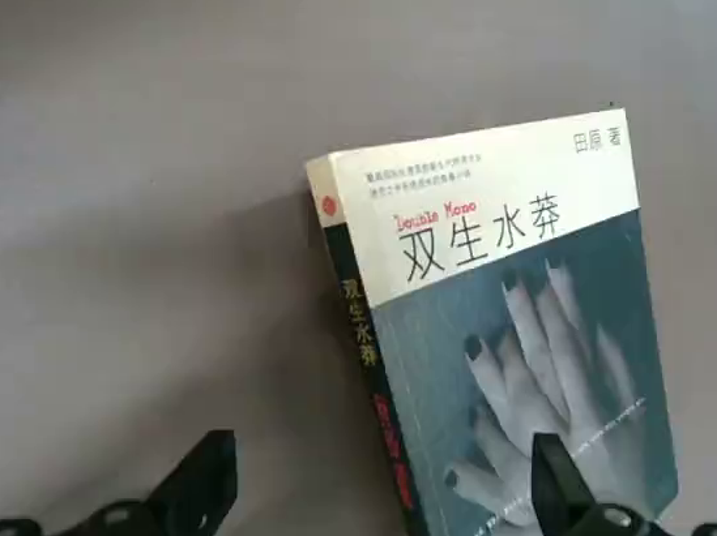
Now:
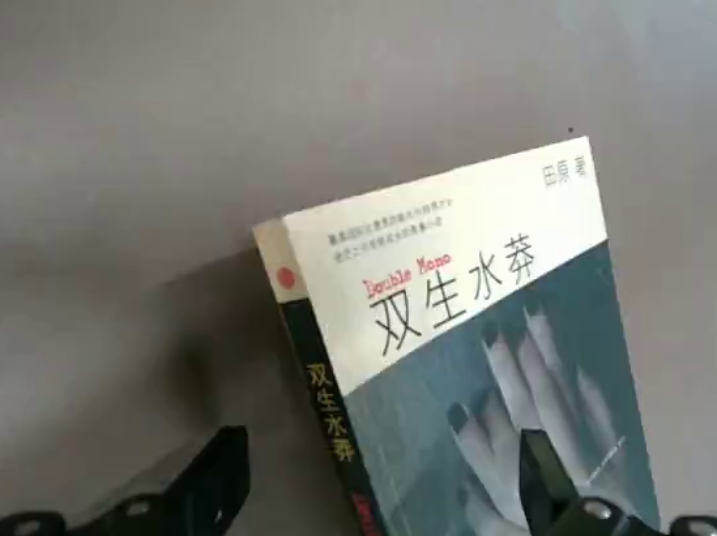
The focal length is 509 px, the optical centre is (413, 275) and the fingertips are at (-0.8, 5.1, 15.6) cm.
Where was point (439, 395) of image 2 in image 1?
[458, 325]
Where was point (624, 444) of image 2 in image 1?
[643, 404]
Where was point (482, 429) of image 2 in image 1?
[496, 362]
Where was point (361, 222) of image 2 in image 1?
[396, 166]
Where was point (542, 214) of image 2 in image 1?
[571, 177]
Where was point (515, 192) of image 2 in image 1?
[544, 154]
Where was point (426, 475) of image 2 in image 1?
[440, 390]
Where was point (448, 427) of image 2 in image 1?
[464, 353]
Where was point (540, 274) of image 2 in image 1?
[564, 232]
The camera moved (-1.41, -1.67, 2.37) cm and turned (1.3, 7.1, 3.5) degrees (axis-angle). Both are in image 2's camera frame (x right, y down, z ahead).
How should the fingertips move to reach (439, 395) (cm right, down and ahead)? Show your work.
In image 1: (458, 325)
Lens distortion: small
With the camera's turn undone = (458, 325) rotated by (-1.3, -7.1, -3.5) degrees = (398, 336)
Parallax in y = 336 - 395 = -59 px
Pixels from centre = 336 - 275 = 61 px
Depth = (focal length * move down - pixels from centre * move ahead) / parallax = (509 * (-1.67) - 61 * 2.37) / (-59) = (-850.03 - 144.57) / (-59) = -994.6 / (-59) = 16.9 cm
Right of the camera = (x - centre x) * depth / focal length = (439 - 413) * 16.9 / 509 = 0.9 cm
Down from the camera = (y - centre y) * depth / focal length = (395 - 275) * 16.9 / 509 = 4.0 cm
From the fingertips = (right, down, depth) - fingertips = (0.9, 4.0, 16.9) - (-0.8, 5.1, 15.6) = (1.7, -1.1, 1.3) cm
Between the fingers? maybe
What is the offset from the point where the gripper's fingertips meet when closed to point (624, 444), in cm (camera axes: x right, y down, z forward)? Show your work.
In image 1: (643, 404)
Lens distortion: small
With the camera's turn undone = (643, 404) rotated by (-1.3, -7.1, -3.5) degrees = (579, 398)
Parallax in y = 398 - 444 = -46 px
Pixels from centre = 398 - 275 = 123 px
Depth = (focal length * move down - pixels from centre * move ahead) / parallax = (509 * (-1.67) - 123 * 2.37) / (-46) = (-850.03 - 291.51) / (-46) = -1141.54 / (-46) = 24.8 cm
Right of the camera = (x - centre x) * depth / focal length = (624 - 413) * 24.8 / 509 = 10.3 cm
Down from the camera = (y - centre y) * depth / focal length = (444 - 275) * 24.8 / 509 = 8.2 cm
From the fingertips = (right, down, depth) - fingertips = (10.3, 8.2, 24.8) - (-0.8, 5.1, 15.6) = (11.1, 3.1, 9.2) cm
Between the fingers? no
